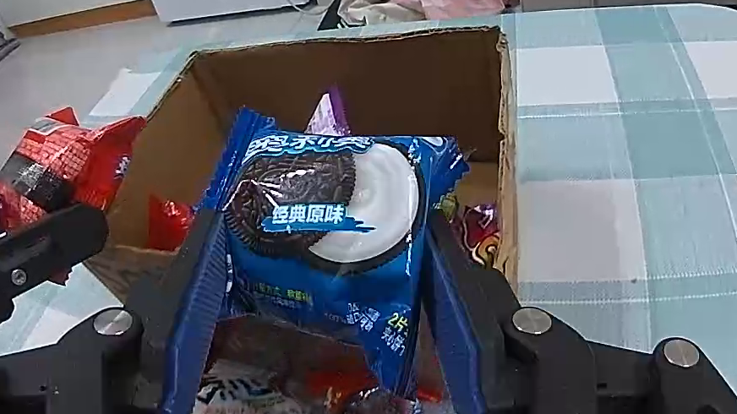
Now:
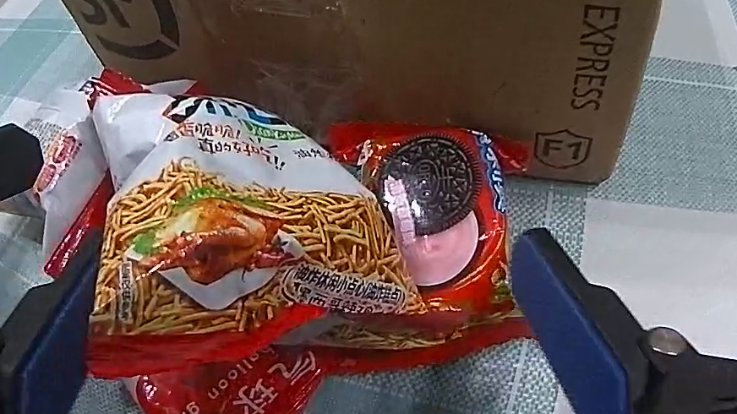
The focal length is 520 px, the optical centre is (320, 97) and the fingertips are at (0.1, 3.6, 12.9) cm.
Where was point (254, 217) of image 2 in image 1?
out of view
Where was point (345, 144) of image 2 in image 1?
[315, 388]
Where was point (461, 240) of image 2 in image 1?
out of view
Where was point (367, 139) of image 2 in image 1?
[330, 386]
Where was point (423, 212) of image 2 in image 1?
out of view
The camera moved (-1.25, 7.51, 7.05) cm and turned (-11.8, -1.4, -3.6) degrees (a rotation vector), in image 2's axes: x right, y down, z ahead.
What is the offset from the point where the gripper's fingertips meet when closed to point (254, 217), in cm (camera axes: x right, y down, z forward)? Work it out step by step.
Match in image 1: out of view, so can't triangulate
Estimated depth ≈ 10.4 cm
Right of the camera = (x − centre x) × depth ÷ focal length = (254 − 320) × 10.4 ÷ 520 = -1.3 cm
Down from the camera = (y − centre y) × depth ÷ focal length = (217 − 97) × 10.4 ÷ 520 = 2.4 cm
From the fingertips = (right, down, depth) − fingertips = (-1.3, 2.4, 10.4) − (0.1, 3.6, 12.9) = (-1.4, -1.2, -2.5) cm
Between the fingers? maybe
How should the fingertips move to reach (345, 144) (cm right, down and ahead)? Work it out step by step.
Match in image 1: (315, 388)
Lens distortion: too large to triangulate
Estimated depth ≈ 17.2 cm
Right of the camera = (x − centre x) × depth ÷ focal length = (345 − 320) × 17.2 ÷ 520 = 0.8 cm
Down from the camera = (y − centre y) × depth ÷ focal length = (144 − 97) × 17.2 ÷ 520 = 1.6 cm
From the fingertips = (right, down, depth) − fingertips = (0.8, 1.6, 17.2) − (0.1, 3.6, 12.9) = (0.7, -2.0, 4.3) cm
Between the fingers? no
